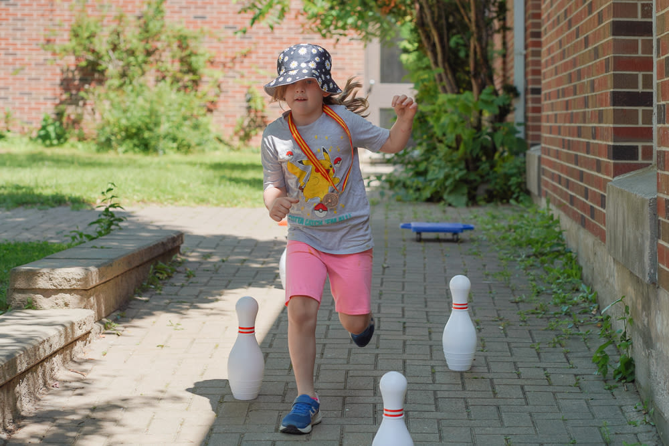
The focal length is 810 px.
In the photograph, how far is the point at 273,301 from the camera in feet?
19.8

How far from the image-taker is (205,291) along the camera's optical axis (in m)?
6.32

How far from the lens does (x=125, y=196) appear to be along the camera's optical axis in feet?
35.6

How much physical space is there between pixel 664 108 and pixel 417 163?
27.4ft

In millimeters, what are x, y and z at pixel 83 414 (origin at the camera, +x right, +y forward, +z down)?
(-1193, 3848, 909)

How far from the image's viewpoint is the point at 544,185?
28.2 ft

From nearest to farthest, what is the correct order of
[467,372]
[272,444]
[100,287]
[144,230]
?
1. [272,444]
2. [467,372]
3. [100,287]
4. [144,230]

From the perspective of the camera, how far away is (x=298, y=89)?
382cm

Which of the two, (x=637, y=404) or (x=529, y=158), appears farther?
(x=529, y=158)

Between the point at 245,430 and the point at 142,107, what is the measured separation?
14.8 metres

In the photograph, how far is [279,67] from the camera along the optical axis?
3934mm

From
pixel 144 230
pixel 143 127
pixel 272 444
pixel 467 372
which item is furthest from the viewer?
pixel 143 127

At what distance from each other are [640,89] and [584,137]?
1.04 m

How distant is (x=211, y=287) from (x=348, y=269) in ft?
9.11

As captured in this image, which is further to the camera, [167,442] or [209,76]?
[209,76]

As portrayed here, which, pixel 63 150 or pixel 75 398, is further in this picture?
pixel 63 150

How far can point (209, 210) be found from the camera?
1043cm

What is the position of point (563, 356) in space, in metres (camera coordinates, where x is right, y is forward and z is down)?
(1.32, 4.66, 0.77)

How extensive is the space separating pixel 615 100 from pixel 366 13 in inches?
276

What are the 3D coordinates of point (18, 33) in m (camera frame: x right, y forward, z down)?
(-7.29, 18.69, -4.37)

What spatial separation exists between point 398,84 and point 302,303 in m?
15.5

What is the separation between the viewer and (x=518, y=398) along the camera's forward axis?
158 inches

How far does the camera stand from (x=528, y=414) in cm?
381
